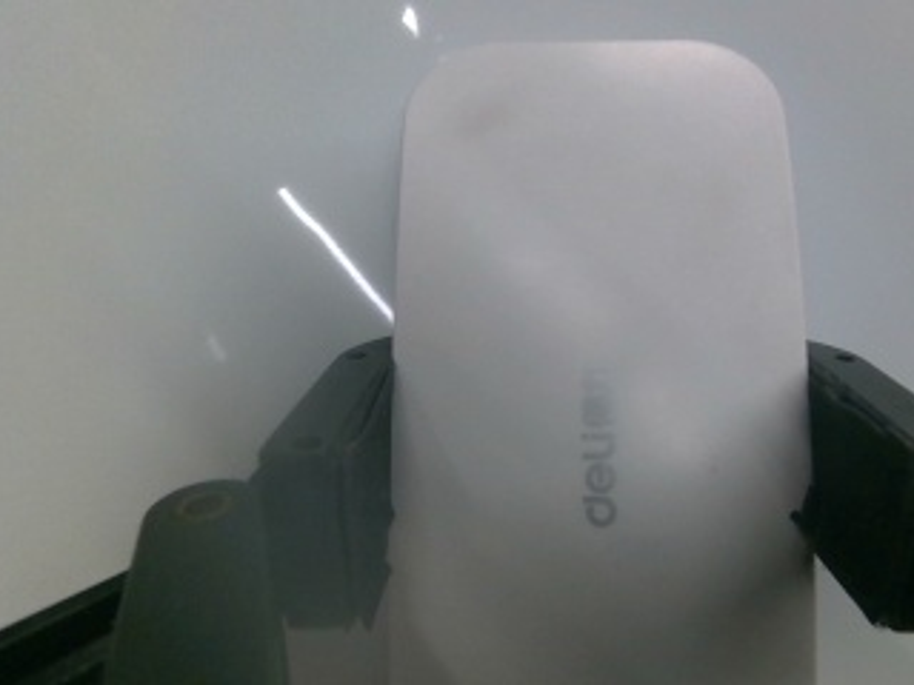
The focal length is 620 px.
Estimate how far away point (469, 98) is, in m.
0.10
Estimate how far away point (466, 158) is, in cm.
9.3
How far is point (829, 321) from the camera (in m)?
0.14
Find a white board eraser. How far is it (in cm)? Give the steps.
Pixel: (601, 560)
Opposite edges: (398, 363), (804, 363)
Size in pixels = 804 - 398 = 406 px
Real size ≈ 5.8 cm
Depth = focal length × real size / size in pixels = 620 × 5.8 / 406 = 8.9 cm
